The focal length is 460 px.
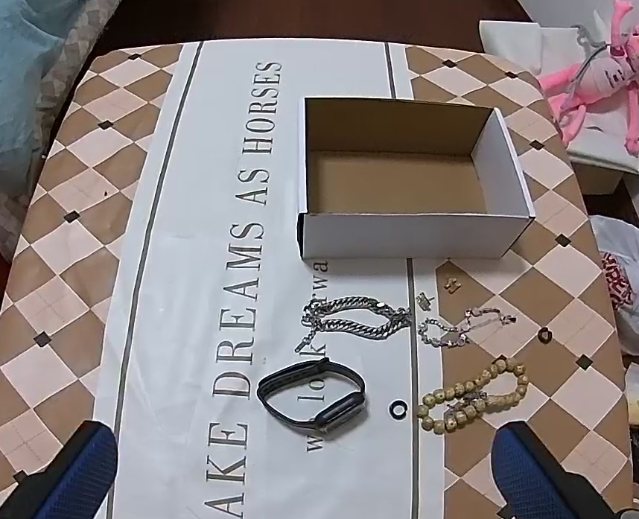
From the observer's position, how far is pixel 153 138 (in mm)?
446

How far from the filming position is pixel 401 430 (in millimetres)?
328

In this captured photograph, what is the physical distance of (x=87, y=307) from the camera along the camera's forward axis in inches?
14.12

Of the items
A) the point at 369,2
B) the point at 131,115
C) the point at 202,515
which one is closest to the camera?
the point at 202,515

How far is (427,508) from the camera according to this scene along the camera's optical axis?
0.988 ft

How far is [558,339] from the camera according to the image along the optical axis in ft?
1.208

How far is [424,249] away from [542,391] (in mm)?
161

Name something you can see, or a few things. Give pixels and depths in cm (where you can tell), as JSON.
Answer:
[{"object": "dark ring", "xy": [545, 335]}, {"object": "thin silver bracelet", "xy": [462, 328]}, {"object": "empty open white cardboard box", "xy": [413, 229], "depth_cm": 36.1}, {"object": "thick silver chain", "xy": [357, 319]}, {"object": "tan bead bracelet", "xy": [473, 395]}, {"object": "small black ring", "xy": [398, 409]}]

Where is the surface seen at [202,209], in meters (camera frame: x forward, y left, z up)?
(0.408, 0.107, 0.046)

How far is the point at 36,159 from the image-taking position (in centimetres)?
48.2

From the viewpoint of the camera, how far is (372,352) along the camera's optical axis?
0.356 metres

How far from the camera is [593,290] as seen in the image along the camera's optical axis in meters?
0.391

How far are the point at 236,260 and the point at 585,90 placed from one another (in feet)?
3.000

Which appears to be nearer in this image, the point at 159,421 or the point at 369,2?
the point at 159,421

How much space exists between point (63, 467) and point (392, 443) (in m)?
0.286

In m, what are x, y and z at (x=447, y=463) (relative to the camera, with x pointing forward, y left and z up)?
(0.317, -0.101, -0.155)

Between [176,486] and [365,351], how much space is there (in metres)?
0.181

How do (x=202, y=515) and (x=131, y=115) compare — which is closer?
(x=202, y=515)
